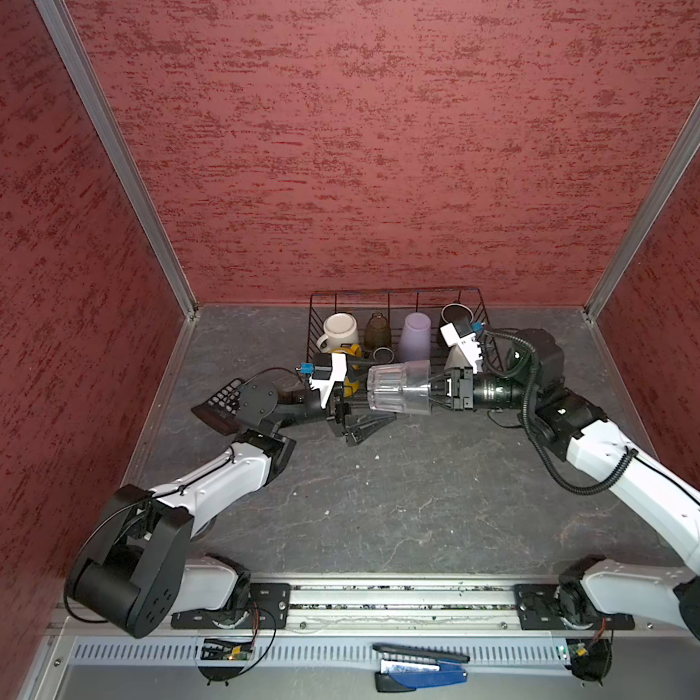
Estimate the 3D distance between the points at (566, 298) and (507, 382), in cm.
75.6
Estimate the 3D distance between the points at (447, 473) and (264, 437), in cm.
43.9
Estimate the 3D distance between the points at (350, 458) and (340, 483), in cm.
6.1
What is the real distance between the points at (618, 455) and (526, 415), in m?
0.117
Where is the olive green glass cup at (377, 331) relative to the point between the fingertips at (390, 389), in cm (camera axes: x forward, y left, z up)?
38.0, 1.7, 10.9
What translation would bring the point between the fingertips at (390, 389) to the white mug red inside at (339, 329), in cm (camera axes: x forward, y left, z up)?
37.2, 11.1, 11.1
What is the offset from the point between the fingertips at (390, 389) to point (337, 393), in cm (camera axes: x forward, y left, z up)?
-1.0, 8.4, -0.5
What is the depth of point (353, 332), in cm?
104.5
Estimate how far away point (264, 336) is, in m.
1.169
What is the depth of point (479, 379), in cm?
63.9
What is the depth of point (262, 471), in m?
0.611
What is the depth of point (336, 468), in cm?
92.6
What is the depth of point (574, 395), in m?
0.593
